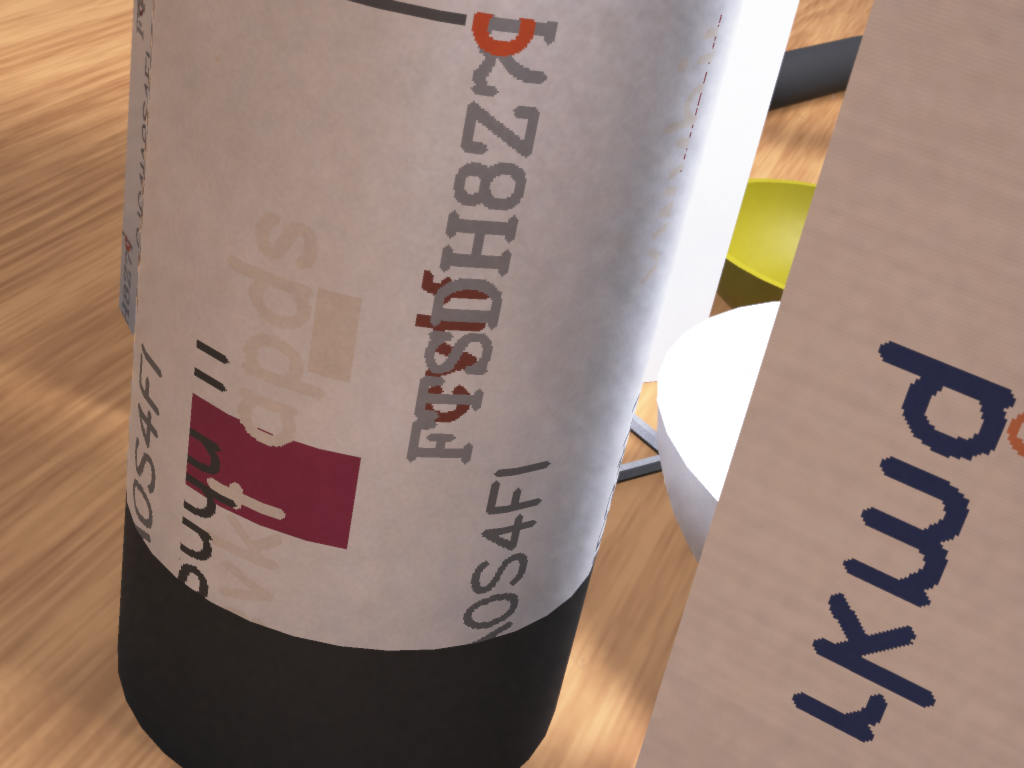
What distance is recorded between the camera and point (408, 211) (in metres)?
0.188

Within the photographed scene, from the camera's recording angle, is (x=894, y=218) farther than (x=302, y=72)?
No

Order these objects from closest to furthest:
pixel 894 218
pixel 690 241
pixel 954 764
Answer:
pixel 894 218
pixel 954 764
pixel 690 241

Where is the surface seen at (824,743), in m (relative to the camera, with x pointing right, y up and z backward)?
(0.041, -0.047, -0.184)

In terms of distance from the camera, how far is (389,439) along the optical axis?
20.6cm

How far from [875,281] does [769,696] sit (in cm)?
6.0

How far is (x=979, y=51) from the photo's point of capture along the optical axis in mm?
144

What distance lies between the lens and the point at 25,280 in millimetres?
389

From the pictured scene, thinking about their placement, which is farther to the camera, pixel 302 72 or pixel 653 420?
pixel 653 420

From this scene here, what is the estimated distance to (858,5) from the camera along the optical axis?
0.872m

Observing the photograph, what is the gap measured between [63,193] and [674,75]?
0.297 metres

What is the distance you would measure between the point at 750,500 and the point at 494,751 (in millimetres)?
98

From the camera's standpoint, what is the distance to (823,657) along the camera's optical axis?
0.179m

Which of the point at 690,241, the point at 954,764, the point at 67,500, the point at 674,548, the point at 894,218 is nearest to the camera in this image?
the point at 894,218

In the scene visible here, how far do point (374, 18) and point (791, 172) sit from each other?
16.91 inches

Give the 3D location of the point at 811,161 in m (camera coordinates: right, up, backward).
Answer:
(0.127, 0.095, -0.599)

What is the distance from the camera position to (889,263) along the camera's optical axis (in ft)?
0.513

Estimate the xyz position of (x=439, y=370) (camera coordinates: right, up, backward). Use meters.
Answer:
(-0.010, 0.002, -0.201)

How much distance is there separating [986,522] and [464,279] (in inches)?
2.97

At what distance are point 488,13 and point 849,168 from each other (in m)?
0.050

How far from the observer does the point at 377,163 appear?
0.185 meters

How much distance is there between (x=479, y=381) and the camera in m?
0.203
